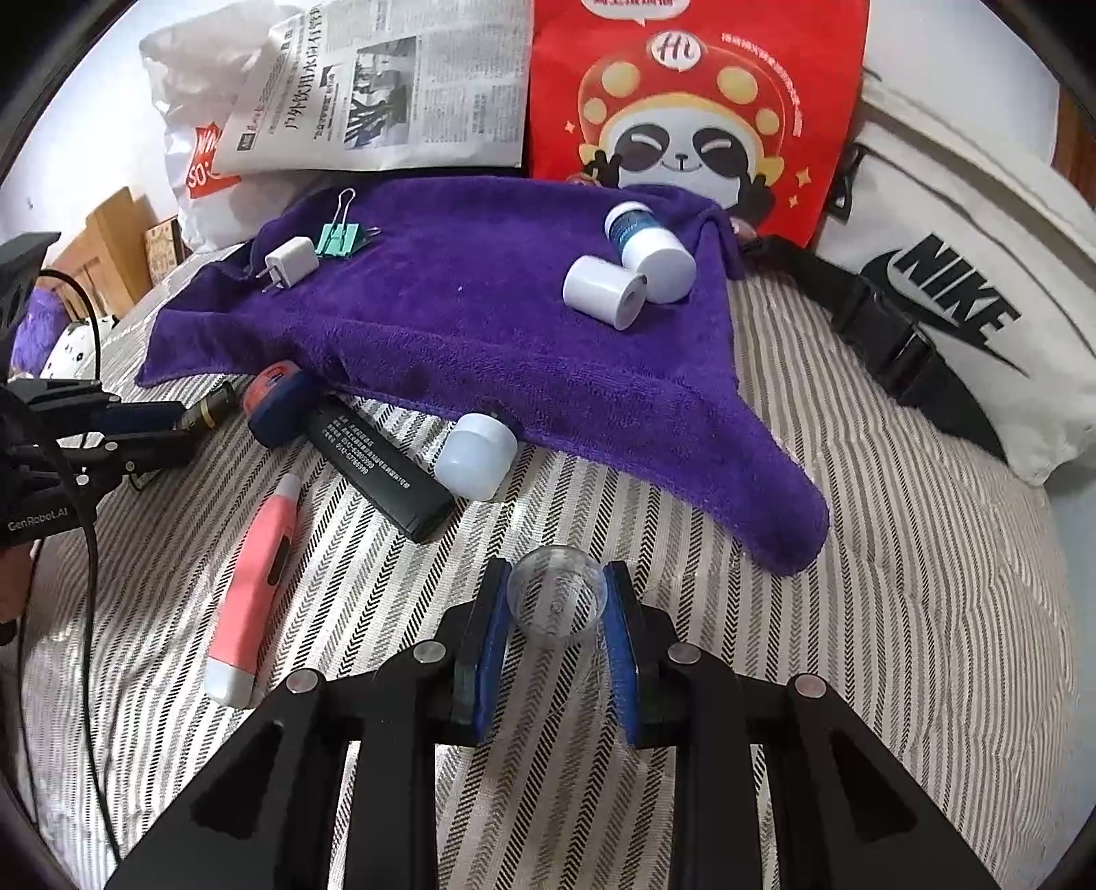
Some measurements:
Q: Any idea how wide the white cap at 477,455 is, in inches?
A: Best guess: 0.9 in.
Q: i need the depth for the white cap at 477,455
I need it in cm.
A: It's roughly 13.0 cm from the lens.
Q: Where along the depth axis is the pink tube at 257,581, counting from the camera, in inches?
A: It's about 4.2 in away.
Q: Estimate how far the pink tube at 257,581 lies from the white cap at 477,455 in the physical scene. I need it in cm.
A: approx 8.7 cm
